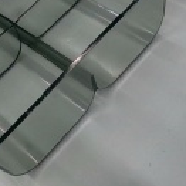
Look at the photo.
Query: how far is point (152,128) from point (100,141) in real life
Give it in metres. Leave out the unit.
Result: 0.028
Query: Which is the more faraway one, point (169,26) or point (100,141)?
Result: point (169,26)
Query: How far from point (43,49) is point (23,49)? Give it in metres. Leave out the unit.
Result: 0.027
